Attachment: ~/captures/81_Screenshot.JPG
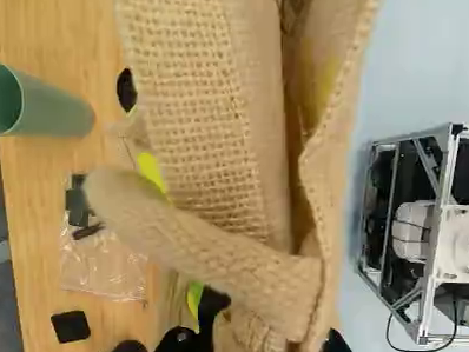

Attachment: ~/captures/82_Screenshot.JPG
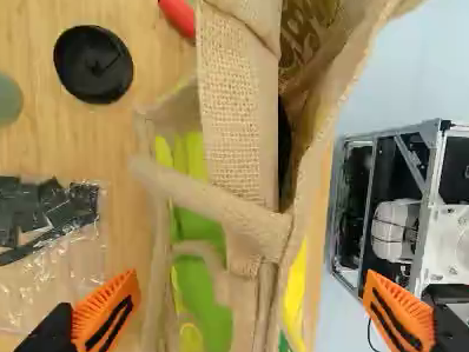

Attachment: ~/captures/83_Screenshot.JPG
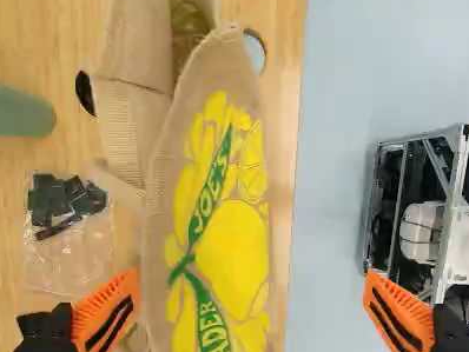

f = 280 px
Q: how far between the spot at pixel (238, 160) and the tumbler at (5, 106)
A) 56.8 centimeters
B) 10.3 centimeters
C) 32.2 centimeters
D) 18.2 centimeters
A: C
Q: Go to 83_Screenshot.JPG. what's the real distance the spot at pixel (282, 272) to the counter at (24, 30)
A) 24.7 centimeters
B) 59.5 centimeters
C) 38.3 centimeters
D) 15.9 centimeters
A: B
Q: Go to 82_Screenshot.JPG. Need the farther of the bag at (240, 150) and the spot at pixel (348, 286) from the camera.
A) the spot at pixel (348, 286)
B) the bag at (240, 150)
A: A
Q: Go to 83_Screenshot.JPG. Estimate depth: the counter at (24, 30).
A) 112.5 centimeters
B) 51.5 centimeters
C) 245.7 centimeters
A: B
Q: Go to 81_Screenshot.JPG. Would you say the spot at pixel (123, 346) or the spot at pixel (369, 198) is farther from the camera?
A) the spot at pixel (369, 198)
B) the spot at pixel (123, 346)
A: A
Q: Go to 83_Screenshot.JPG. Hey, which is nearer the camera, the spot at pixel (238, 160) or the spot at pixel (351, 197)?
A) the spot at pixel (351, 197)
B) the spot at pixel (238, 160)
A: B
